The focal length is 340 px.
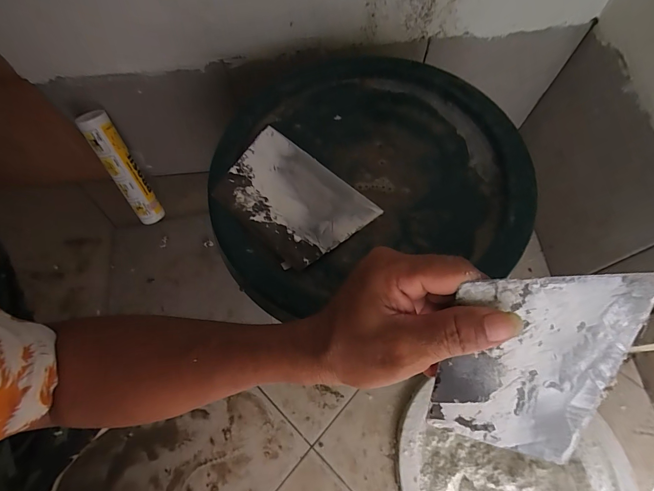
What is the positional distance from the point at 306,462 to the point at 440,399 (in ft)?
1.272

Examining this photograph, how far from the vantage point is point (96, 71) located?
476 mm

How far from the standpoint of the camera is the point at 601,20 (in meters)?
0.486

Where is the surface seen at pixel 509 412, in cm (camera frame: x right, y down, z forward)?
(11.6, 10.6, 23.1)

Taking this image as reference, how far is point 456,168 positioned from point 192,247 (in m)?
0.509

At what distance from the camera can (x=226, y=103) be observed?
0.563 m

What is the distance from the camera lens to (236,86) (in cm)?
52.9

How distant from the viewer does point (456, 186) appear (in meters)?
0.326

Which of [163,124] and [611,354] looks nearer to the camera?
[611,354]

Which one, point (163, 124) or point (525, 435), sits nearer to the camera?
point (525, 435)

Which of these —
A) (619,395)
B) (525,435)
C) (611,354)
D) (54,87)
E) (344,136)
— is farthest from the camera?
(619,395)

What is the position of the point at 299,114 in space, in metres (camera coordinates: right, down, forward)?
(-0.031, -0.146, 0.369)

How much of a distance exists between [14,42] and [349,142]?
0.493m

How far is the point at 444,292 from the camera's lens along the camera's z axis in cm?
19.8

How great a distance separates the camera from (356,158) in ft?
1.124

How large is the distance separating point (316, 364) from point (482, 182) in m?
0.230

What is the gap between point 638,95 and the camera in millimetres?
444

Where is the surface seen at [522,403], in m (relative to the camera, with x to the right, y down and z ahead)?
(0.121, 0.098, 0.226)

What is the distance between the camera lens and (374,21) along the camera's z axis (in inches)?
17.71

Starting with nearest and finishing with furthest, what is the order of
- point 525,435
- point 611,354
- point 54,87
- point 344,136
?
point 611,354 → point 525,435 → point 344,136 → point 54,87

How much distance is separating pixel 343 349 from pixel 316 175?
0.182 meters

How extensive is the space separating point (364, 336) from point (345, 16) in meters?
0.432

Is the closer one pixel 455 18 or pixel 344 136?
pixel 344 136
